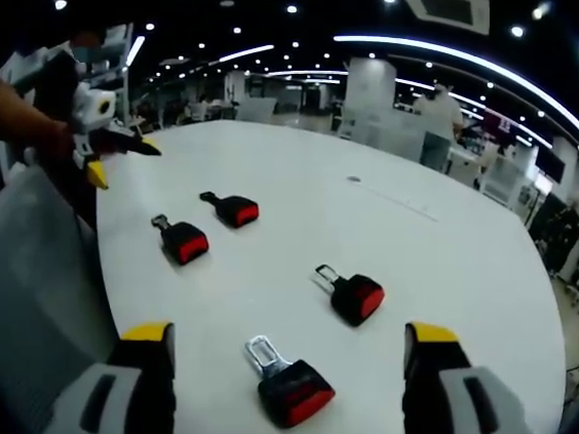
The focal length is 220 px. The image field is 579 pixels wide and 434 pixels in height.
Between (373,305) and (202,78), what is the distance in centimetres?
660.1

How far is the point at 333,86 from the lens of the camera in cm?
484.7

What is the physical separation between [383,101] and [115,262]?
5512 millimetres

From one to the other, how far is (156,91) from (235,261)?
633.8cm

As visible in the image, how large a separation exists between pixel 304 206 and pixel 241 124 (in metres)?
1.300

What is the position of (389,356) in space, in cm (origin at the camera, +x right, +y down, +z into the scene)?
(10.2, 13.7, 16.7)

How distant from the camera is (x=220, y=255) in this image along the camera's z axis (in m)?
0.281

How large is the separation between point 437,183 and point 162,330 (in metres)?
0.919

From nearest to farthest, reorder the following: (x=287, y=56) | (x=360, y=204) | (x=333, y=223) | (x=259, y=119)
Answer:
(x=333, y=223), (x=360, y=204), (x=259, y=119), (x=287, y=56)

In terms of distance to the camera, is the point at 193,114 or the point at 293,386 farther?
the point at 193,114

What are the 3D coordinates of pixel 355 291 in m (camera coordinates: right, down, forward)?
(0.069, 0.077, 0.208)

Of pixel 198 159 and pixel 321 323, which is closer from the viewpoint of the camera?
pixel 321 323

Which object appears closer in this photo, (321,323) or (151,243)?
(321,323)

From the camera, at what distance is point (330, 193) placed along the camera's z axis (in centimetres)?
48.3

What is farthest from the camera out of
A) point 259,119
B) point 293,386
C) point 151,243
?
point 259,119

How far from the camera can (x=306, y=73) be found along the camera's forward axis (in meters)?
4.912

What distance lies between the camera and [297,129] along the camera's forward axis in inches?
52.23

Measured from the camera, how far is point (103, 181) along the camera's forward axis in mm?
209

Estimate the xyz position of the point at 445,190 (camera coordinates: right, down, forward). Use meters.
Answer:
(0.568, -0.107, 0.644)

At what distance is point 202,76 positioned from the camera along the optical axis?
4.789m

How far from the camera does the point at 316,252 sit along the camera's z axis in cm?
30.1

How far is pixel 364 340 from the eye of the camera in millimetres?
186

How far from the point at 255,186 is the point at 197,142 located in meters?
0.629
